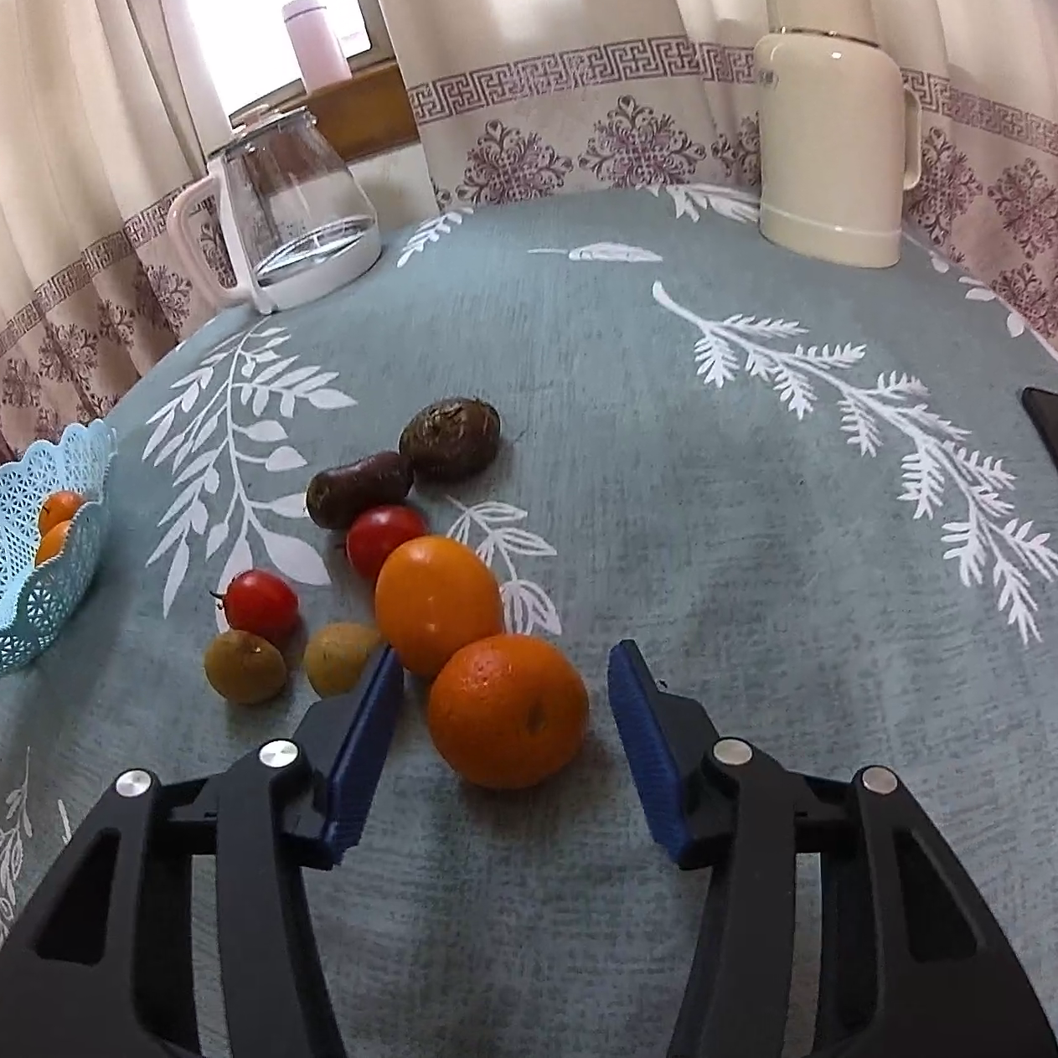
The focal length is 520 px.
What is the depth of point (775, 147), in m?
0.272
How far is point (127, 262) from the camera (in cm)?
58.0
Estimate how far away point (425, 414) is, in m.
0.213
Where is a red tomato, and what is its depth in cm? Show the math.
Location: (377, 534)
Edge pixels: (350, 562), (411, 508)
Span in pixels = sqrt((411 - 350)^2 + (562 - 508)^2) = 81 px
Actual span: about 2.8 cm
Depth = focal length * actual span / span in pixels = 520 * 2.8 / 81 = 18.0 cm
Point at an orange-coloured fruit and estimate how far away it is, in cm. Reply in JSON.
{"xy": [508, 711], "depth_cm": 10.9}
